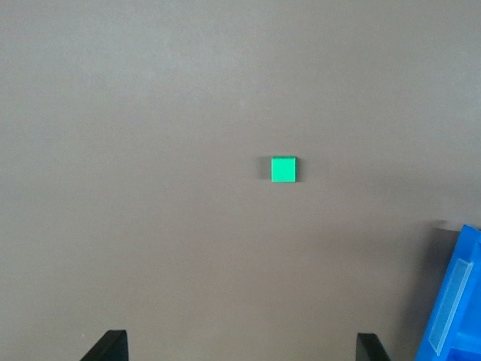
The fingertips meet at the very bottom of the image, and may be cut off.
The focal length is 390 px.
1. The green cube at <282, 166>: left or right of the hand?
right
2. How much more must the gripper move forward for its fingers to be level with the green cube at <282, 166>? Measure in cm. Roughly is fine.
about 42 centimeters
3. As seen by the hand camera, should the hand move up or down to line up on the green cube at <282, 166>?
up
